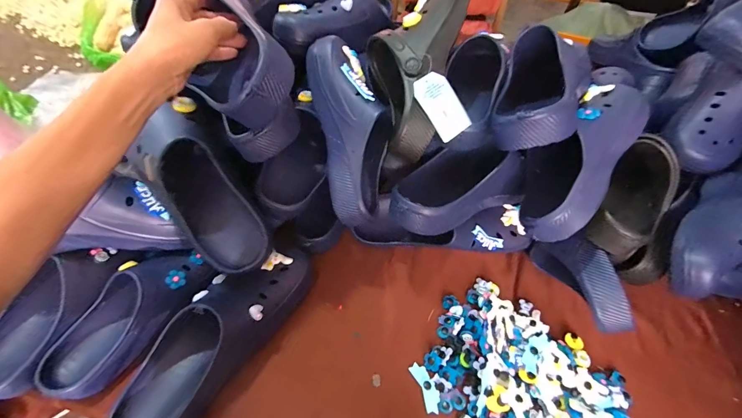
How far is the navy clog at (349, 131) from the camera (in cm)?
46.1
